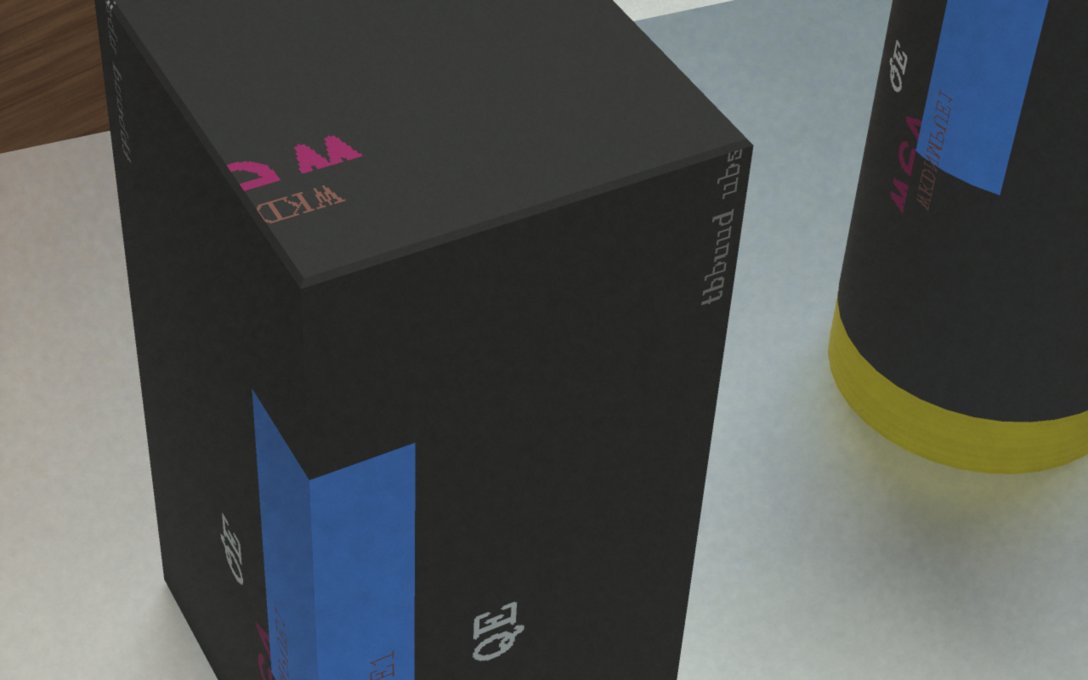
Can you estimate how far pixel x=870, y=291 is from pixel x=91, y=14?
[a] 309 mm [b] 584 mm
b
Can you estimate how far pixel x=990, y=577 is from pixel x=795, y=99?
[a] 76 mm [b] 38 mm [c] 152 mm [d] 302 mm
c
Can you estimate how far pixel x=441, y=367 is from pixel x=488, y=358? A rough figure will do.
7 mm
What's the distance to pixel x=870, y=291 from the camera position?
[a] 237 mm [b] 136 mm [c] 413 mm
c
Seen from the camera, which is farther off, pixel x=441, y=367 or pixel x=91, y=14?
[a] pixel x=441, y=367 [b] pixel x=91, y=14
b
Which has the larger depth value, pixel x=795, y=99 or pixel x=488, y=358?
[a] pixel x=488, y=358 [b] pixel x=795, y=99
b
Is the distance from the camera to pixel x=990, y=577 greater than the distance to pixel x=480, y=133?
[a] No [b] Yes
b
